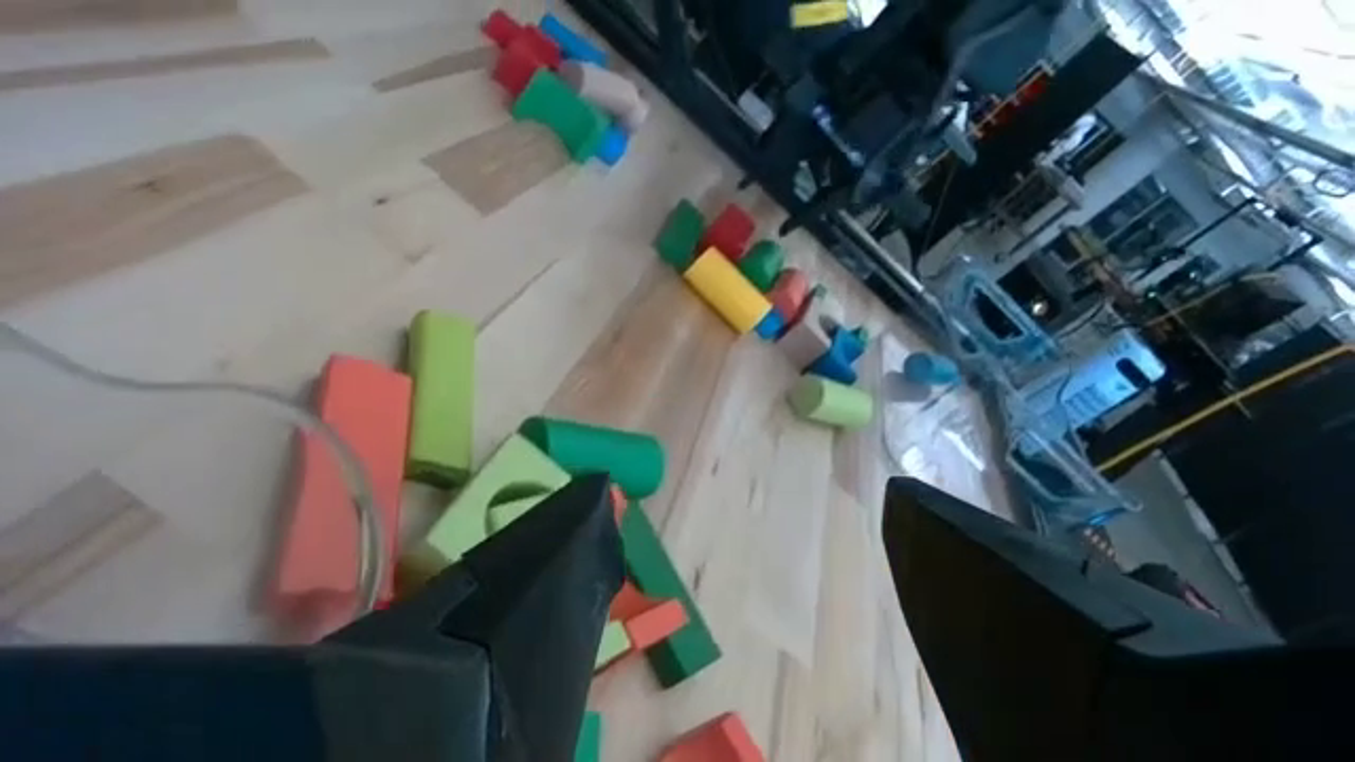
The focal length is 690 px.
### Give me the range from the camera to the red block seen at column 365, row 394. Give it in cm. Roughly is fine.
Close to 24 centimetres.

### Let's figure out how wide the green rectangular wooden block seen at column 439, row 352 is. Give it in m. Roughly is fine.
It measures about 0.02 metres.

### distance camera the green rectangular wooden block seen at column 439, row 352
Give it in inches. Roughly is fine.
The depth is 11 inches.

